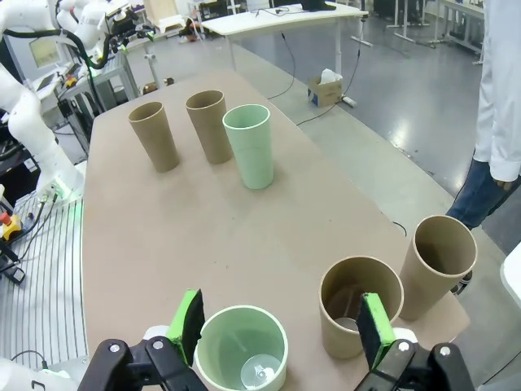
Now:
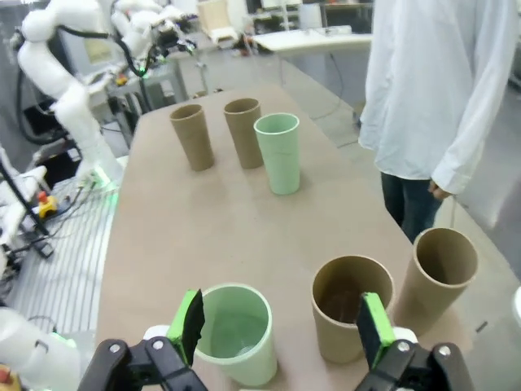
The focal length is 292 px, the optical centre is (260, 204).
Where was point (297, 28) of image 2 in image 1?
[245, 10]
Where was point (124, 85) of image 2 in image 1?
[74, 85]
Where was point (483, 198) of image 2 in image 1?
[448, 164]
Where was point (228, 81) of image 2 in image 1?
[178, 70]
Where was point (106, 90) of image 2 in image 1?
[55, 93]
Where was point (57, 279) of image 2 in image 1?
[34, 306]
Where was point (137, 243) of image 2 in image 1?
[113, 259]
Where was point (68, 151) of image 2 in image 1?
[24, 162]
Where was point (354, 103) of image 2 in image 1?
[307, 79]
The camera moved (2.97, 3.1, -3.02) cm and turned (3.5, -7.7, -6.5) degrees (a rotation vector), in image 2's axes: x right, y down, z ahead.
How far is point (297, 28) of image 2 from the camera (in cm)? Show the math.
Same point in image 1: (245, 10)
Lens distortion: too large to triangulate
Estimated depth ≈ 475.4 cm
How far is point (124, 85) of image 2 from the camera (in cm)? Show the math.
Same point in image 1: (74, 85)
Lens distortion: too large to triangulate
Estimated depth ≈ 219.2 cm
